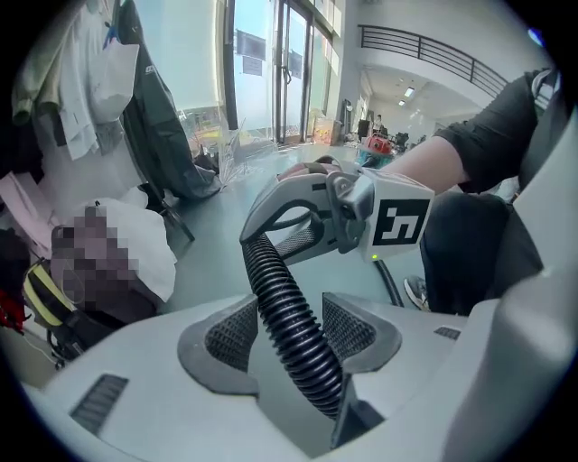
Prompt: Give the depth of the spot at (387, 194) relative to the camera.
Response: Somewhere near 10.4 centimeters.

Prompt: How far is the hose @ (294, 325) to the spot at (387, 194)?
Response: Looks like 13.3 centimeters.

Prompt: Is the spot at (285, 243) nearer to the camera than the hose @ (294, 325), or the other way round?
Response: That's the hose @ (294, 325).

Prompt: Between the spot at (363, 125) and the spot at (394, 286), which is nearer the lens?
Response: That's the spot at (394, 286).

